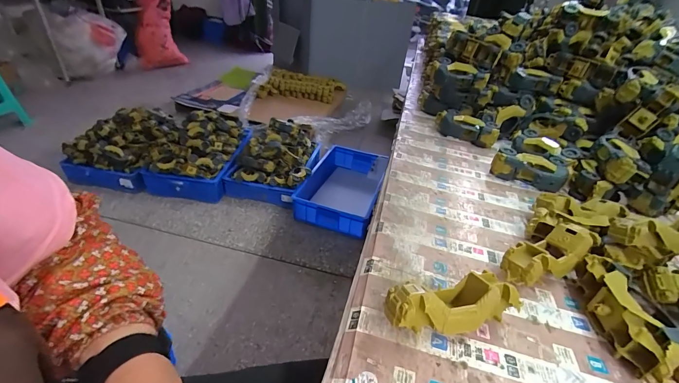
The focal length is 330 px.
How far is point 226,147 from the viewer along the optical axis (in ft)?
6.358

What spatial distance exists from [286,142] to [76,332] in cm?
166.2

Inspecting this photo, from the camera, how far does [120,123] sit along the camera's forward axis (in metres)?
1.921

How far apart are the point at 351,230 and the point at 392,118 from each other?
157.3 centimetres

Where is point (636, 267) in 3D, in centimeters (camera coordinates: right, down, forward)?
(45.2, 11.5, 49.6)

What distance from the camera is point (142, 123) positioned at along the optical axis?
6.214 feet

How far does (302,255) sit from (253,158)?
0.597 metres

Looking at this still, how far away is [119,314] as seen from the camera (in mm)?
274

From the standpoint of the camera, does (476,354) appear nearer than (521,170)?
Yes

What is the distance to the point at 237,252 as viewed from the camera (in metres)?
1.438

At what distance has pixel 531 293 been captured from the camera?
1.580 ft

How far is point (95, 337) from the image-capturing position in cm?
26.0

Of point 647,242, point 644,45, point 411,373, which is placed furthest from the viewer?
point 644,45

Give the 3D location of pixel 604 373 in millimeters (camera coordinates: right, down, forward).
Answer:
(316, 216, 390)

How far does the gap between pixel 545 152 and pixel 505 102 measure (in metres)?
0.277

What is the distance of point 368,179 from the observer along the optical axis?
6.652ft

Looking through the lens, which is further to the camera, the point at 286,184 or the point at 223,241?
the point at 286,184

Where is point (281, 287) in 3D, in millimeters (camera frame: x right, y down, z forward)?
(-235, 389, 1322)

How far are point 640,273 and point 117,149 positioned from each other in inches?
80.07

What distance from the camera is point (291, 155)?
182.7cm

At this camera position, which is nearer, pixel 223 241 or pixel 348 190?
pixel 223 241

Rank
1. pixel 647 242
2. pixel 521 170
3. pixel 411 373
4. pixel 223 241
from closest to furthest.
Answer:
pixel 411 373 → pixel 647 242 → pixel 521 170 → pixel 223 241

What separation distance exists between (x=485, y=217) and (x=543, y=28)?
889 mm
